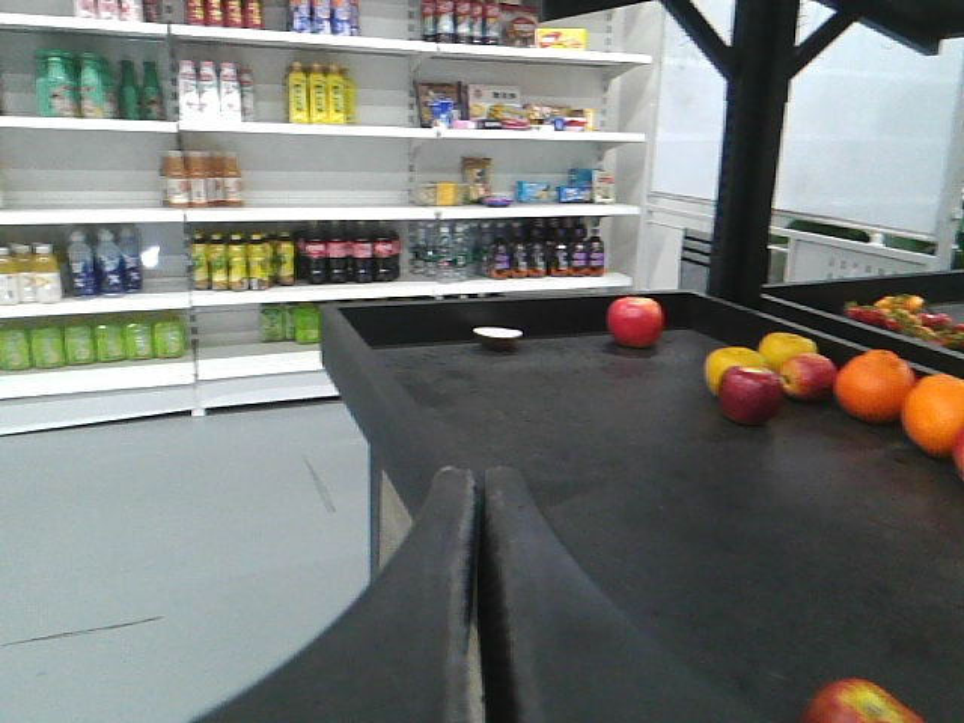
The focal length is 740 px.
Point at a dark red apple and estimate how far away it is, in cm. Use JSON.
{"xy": [634, 317], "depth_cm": 124.7}
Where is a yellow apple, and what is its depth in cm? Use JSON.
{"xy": [725, 357], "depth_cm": 103.7}
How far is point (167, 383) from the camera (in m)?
2.573
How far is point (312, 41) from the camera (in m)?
2.567
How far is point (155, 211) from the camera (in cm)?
255.4
